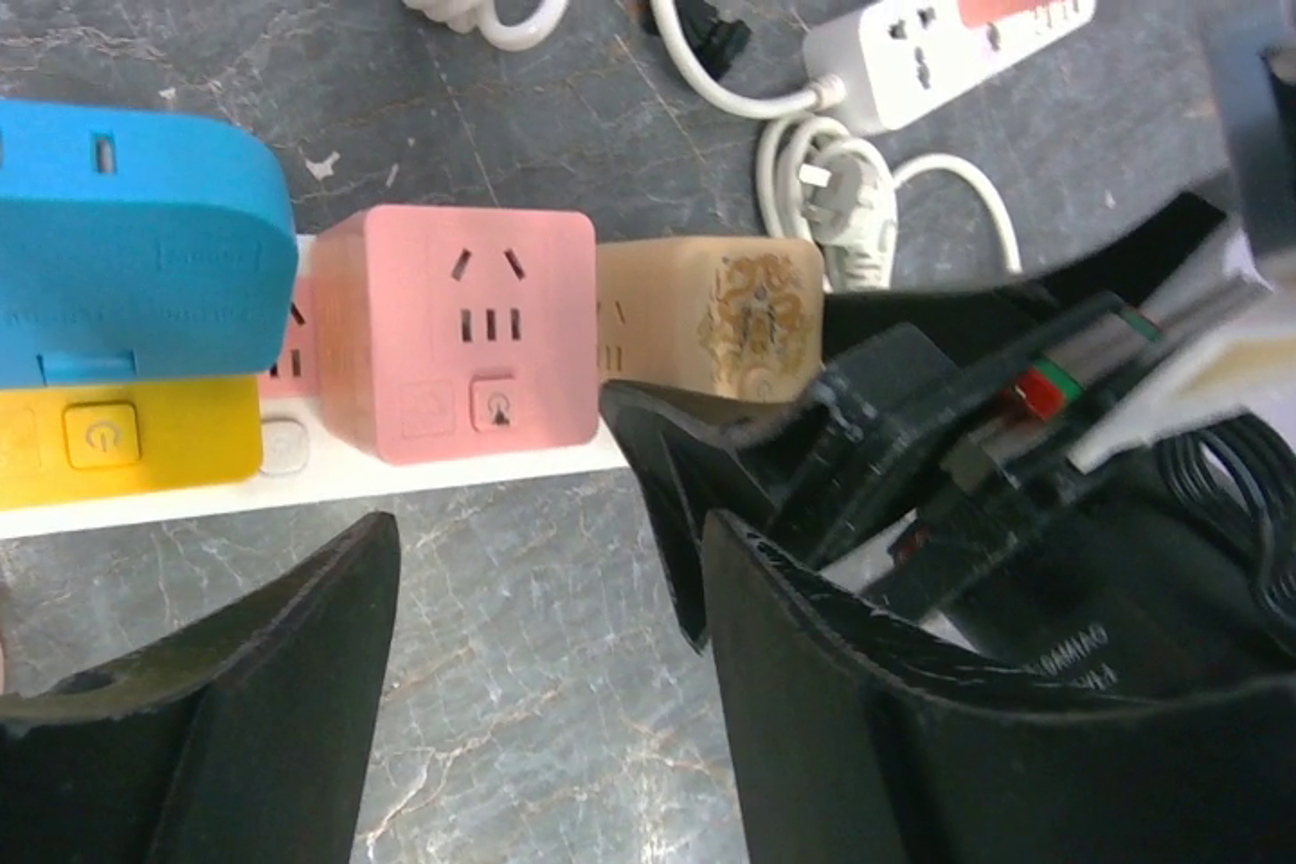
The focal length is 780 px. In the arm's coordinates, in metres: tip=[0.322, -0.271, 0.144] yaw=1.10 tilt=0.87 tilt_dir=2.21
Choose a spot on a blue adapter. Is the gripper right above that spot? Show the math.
Blue adapter: pixel (33, 243)
Going straight down, the gripper lands at: (393, 456)
Offset right in the image ≈ -0.078 m
Offset up in the image ≈ 0.050 m
Image right, in the arm's axes = (cos(yaw), sin(yaw)) = (cos(1.10), sin(1.10)) = (0.454, 0.891)
Image up, in the arm's axes = (-sin(yaw), cos(yaw)) = (-0.891, 0.454)
Move = offset right × image right + offset up × image up = -0.078 × (0.454, 0.891) + 0.050 × (-0.891, 0.454) = (-0.080, -0.047) m
New position = tip + move = (0.322, -0.271) + (-0.080, -0.047) = (0.242, -0.318) m
Length of the move = √((-0.080)² + (-0.047)²) = 0.093 m
Lined up (within 0.02 m)? 0.093 ≥ 0.02, so no
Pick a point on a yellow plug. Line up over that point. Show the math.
Yellow plug: pixel (706, 297)
Going straight down, the gripper lands at: (393, 456)
Offset right in the image ≈ 0.073 m
Offset up in the image ≈ 0.047 m
Image right, in the arm's axes = (cos(yaw), sin(yaw)) = (cos(1.10), sin(1.10)) = (0.454, 0.891)
Image up, in the arm's axes = (-sin(yaw), cos(yaw)) = (-0.891, 0.454)
Move = offset right × image right + offset up × image up = 0.073 × (0.454, 0.891) + 0.047 × (-0.891, 0.454) = (-0.009, 0.086) m
New position = tip + move = (0.322, -0.271) + (-0.009, 0.086) = (0.313, -0.185) m
Length of the move = √((-0.009)² + 0.086²) = 0.086 m
Lined up before the move (within 0.02 m)? 0.086 ≥ 0.02, so no
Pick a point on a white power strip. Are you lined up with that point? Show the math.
White power strip: pixel (902, 53)
Going straight down, the gripper lands at: (393, 456)
Offset right in the image ≈ 0.214 m
Offset up in the image ≈ 0.150 m
Image right, in the arm's axes = (cos(yaw), sin(yaw)) = (cos(1.10), sin(1.10)) = (0.454, 0.891)
Image up, in the arm's axes = (-sin(yaw), cos(yaw)) = (-0.891, 0.454)
Move = offset right × image right + offset up × image up = 0.214 × (0.454, 0.891) + 0.150 × (-0.891, 0.454) = (-0.036, 0.259) m
New position = tip + move = (0.322, -0.271) + (-0.036, 0.259) = (0.286, -0.012) m
Length of the move = √((-0.036)² + 0.259²) = 0.261 m
Lined up (within 0.02 m)? 0.261 ≥ 0.02, so no
